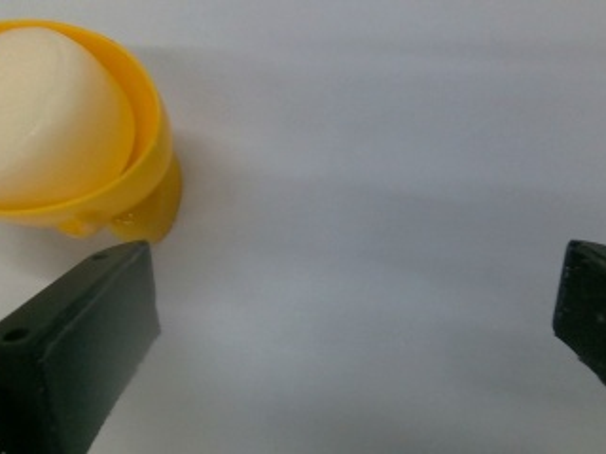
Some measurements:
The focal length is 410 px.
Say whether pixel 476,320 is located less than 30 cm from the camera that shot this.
Yes.
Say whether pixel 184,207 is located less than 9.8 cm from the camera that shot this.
No.
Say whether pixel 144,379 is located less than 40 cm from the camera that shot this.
Yes.
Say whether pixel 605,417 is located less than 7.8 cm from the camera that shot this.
No.
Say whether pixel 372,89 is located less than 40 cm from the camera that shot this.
Yes.
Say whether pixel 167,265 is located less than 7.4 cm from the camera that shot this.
No.
